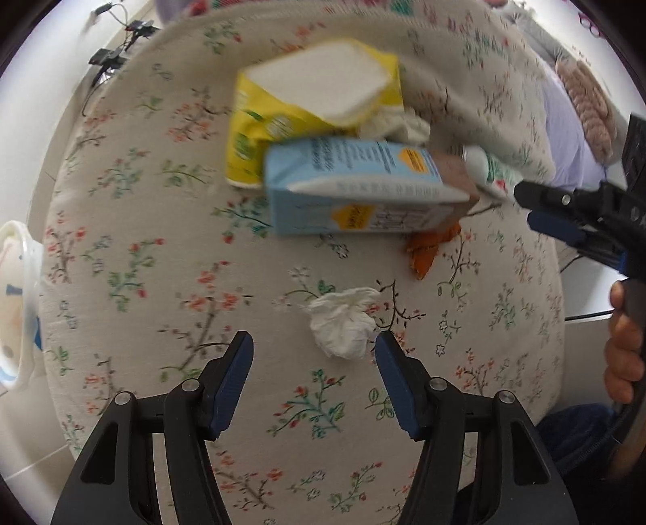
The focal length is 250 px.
Q1. I'd like to know the width of the crumpled white tissue. [m]
A1. 0.038 m

Q2. Quick one: the crumpled white tissue or the yellow carton located at (307,105), which is farther out from the camera?
A2. The crumpled white tissue

Q3. At what distance from the camera does the floral cloth appear, in m?
A3. 0.139 m

Q4. In terms of distance to the camera, which is greater: the orange peel or the light blue carton located at (363,190)?
A4. The orange peel

